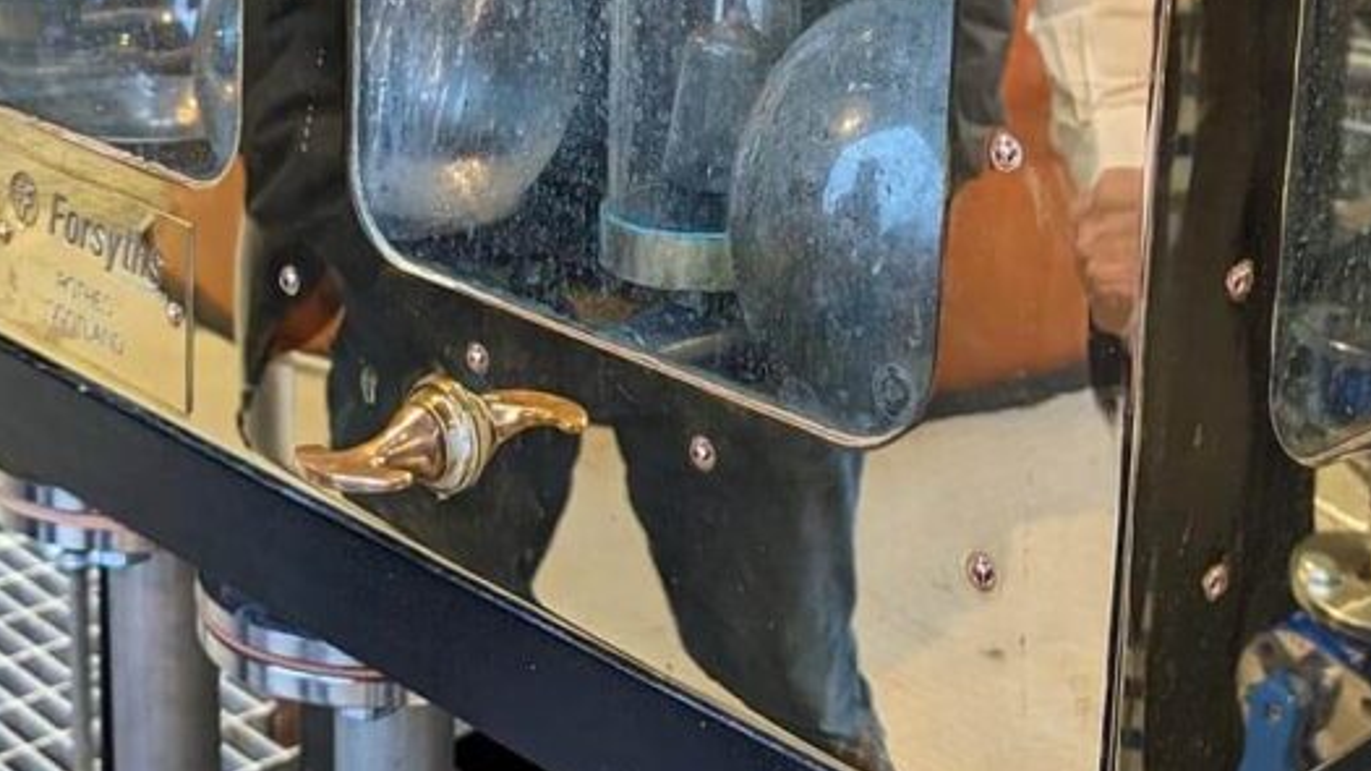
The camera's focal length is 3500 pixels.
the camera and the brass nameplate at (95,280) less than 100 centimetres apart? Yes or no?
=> No.
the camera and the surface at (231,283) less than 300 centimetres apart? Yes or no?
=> Yes.
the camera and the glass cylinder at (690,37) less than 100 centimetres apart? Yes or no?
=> No.
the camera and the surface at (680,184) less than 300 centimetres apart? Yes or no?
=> Yes.
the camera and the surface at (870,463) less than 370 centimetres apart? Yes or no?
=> Yes.
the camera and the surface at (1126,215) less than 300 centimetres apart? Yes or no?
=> Yes.
